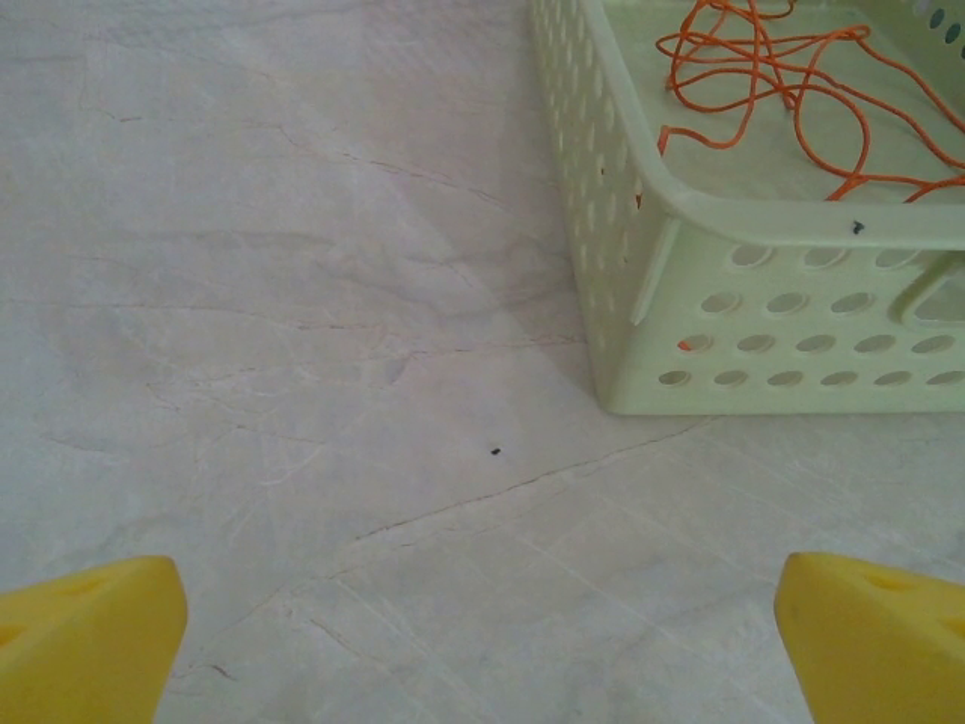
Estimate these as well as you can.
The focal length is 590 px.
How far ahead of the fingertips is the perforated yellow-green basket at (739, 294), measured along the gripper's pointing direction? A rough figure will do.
Something like 5 cm.
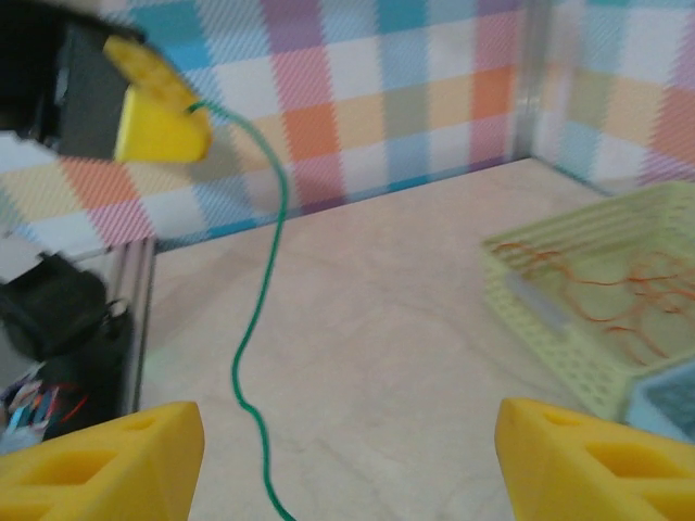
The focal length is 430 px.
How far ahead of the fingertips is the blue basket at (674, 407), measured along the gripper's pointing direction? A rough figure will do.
Something like 18 cm.
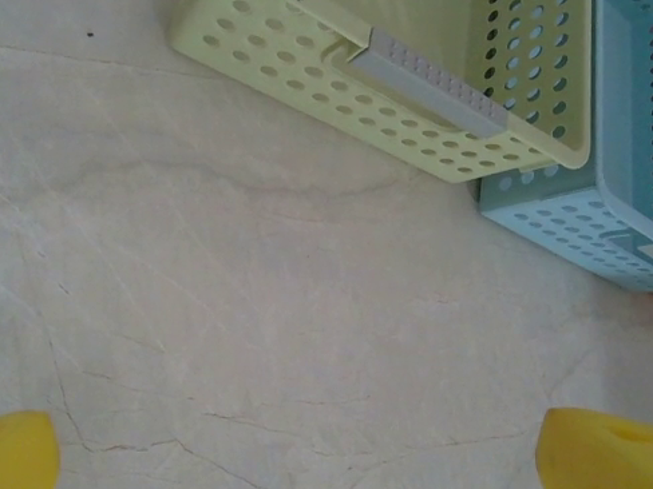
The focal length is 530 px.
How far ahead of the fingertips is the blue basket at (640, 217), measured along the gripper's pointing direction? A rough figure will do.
Something like 19 cm.
